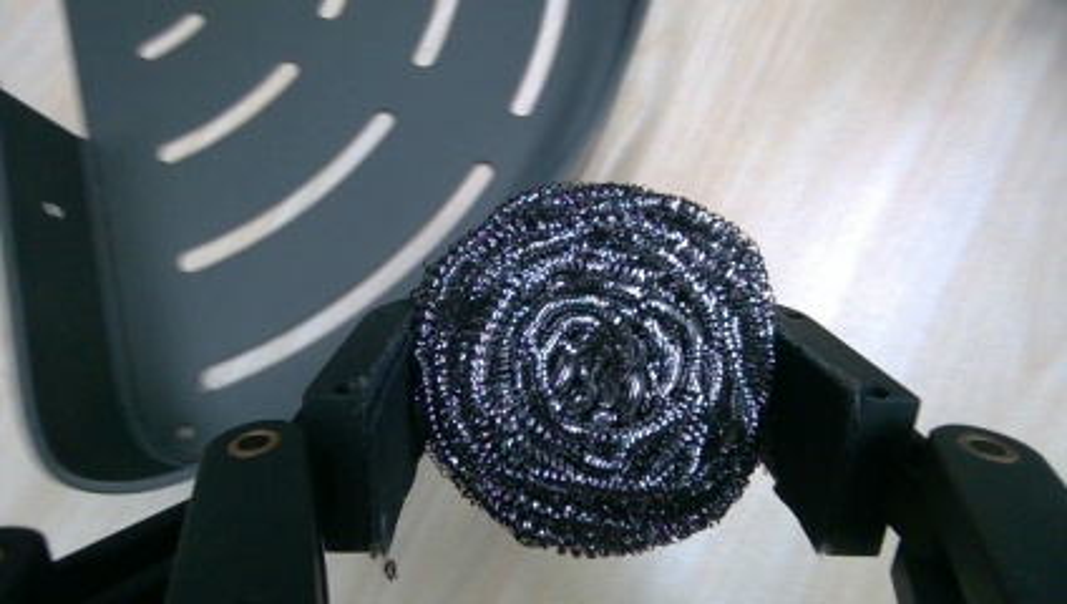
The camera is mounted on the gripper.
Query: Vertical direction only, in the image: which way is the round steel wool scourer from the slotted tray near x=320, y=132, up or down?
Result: Down
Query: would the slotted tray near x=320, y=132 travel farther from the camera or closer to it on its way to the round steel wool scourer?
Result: Closer
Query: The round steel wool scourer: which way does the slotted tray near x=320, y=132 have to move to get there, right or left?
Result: Right
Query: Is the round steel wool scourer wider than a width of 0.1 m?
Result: No
